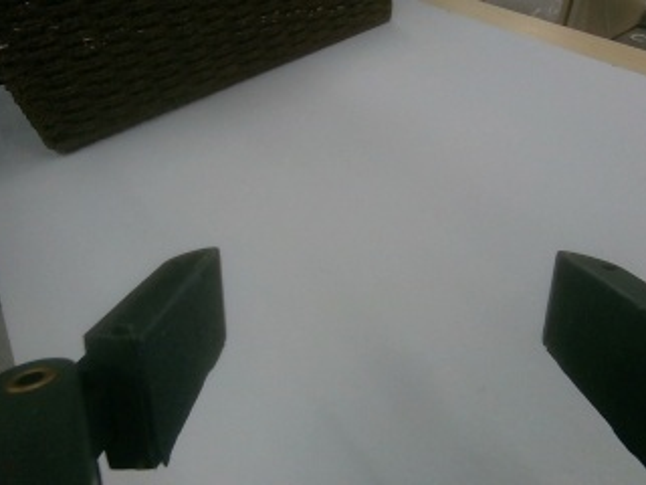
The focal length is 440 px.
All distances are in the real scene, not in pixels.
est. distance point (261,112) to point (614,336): 35.1 centimeters
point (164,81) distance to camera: 38.0 centimeters
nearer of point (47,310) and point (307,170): point (47,310)
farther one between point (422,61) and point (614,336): point (422,61)
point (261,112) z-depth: 38.2 centimeters
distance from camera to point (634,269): 23.1 centimeters
